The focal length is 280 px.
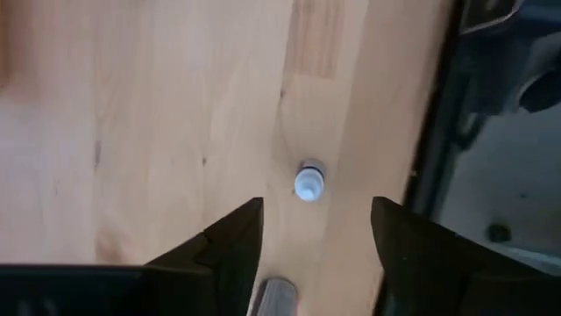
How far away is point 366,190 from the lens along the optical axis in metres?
0.20

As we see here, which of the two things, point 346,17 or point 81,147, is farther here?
point 81,147

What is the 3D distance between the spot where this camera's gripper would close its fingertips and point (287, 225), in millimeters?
110

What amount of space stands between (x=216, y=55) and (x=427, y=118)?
15.0 cm

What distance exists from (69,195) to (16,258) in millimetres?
83

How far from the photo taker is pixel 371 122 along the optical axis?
19.5 centimetres

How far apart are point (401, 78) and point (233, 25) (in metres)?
0.12

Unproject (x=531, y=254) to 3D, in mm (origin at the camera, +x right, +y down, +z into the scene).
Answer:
(178, 66, 201)

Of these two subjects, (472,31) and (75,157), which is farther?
(75,157)

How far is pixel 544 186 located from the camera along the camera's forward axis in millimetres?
189

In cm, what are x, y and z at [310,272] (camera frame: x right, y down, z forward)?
(2.2, 8.7, 22.2)

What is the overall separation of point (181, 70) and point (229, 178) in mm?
83

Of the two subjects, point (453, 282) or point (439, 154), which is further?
point (439, 154)

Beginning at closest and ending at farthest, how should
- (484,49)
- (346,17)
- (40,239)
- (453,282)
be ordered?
(453,282) < (484,49) < (346,17) < (40,239)

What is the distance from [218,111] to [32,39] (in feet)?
0.47

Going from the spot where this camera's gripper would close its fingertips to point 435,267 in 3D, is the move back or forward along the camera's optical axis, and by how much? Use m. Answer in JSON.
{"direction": "back", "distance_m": 0.051}

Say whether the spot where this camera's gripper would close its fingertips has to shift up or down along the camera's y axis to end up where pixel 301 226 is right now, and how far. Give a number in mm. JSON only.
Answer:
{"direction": "down", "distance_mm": 30}

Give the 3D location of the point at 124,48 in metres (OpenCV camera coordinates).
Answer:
(-0.112, -0.079, 0.198)

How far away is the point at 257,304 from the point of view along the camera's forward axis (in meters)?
0.21

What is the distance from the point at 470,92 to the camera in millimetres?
175

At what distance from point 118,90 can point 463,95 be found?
0.770 feet

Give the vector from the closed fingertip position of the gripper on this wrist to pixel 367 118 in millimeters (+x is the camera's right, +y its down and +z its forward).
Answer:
(48, -49, 85)

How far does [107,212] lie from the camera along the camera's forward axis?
0.742ft

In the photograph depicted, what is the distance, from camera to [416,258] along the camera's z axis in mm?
64

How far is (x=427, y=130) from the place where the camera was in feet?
0.63

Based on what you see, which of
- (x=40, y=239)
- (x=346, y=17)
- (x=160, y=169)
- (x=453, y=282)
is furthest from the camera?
(x=40, y=239)

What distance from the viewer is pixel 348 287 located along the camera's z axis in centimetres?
22.2
